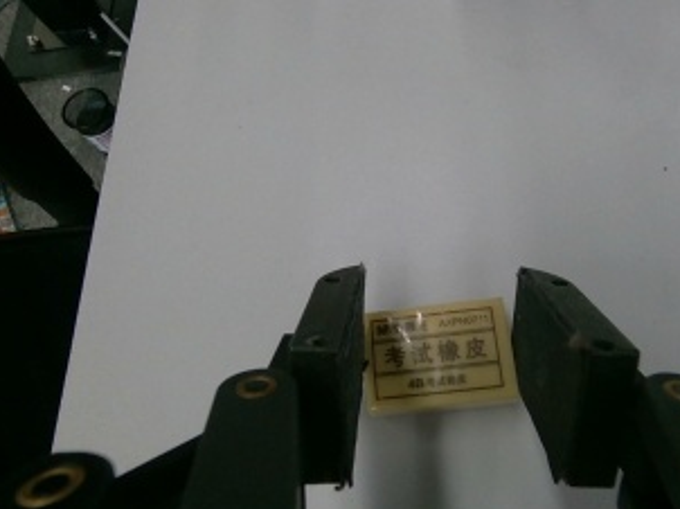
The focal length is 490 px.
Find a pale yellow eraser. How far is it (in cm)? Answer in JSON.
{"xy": [440, 356], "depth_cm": 10.7}
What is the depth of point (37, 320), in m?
0.26
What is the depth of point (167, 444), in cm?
12.1
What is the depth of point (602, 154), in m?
0.13
